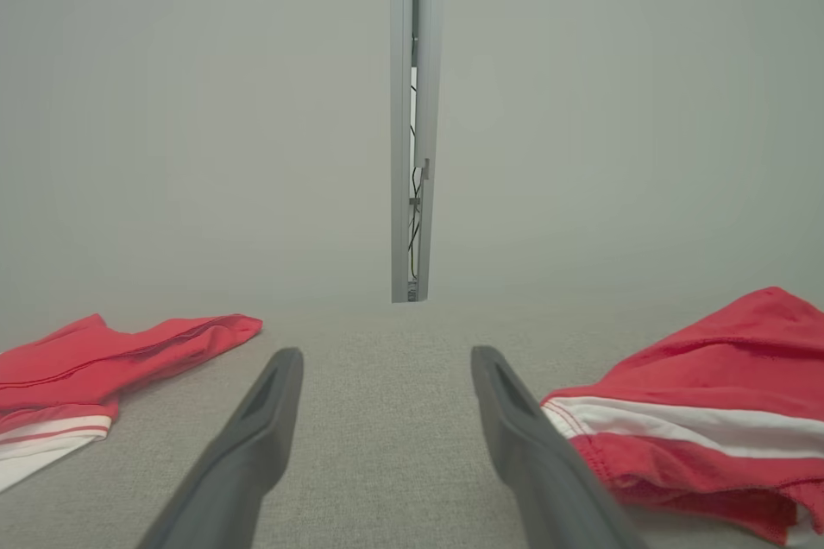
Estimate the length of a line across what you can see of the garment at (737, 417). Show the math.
Real size ≈ 14.4 cm
Edge pixels: (698, 321), (789, 545)
Apparent size = √((789 - 698)² + (545 - 321)²) = 242 px
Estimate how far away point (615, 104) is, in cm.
70.3
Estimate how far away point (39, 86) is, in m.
0.602
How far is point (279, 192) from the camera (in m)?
0.711
